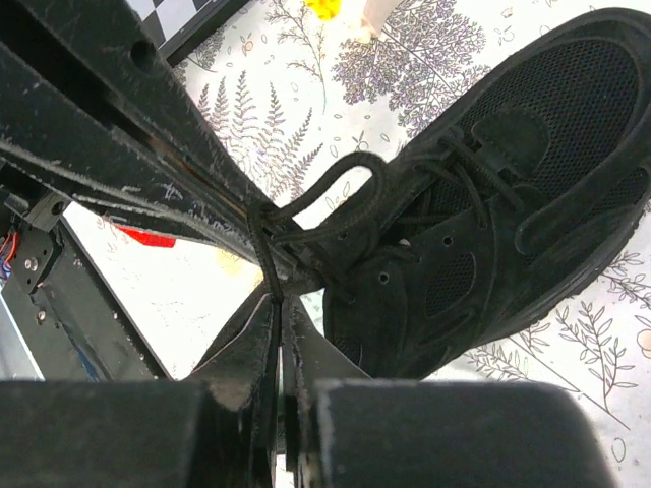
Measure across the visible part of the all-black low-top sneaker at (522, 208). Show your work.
True size ≈ 10.4 cm
Opposite edges: (440, 117), (589, 282)
Size in the image = sqrt((589 - 440)^2 + (282 - 117)^2) = 222 px
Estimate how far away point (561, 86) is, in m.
0.172
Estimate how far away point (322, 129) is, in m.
0.302
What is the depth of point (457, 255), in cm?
17.9
